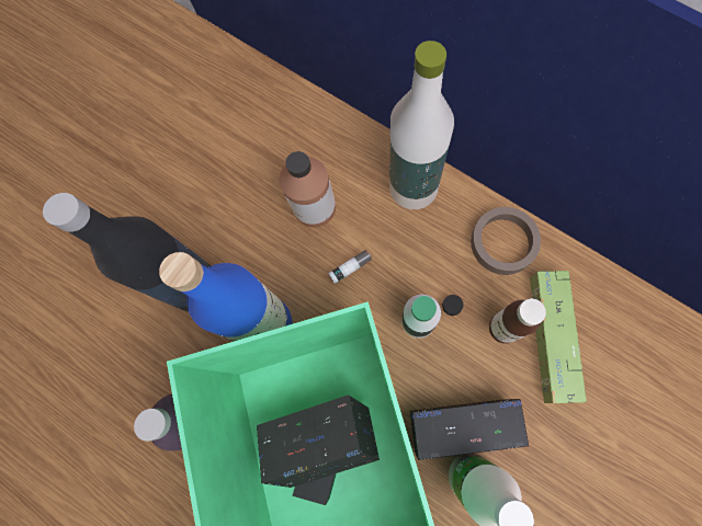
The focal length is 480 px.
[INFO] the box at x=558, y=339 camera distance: 0.626 meters
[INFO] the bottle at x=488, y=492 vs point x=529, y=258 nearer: the bottle at x=488, y=492
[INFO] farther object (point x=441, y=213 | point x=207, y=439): point x=441, y=213
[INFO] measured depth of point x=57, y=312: 0.728 meters
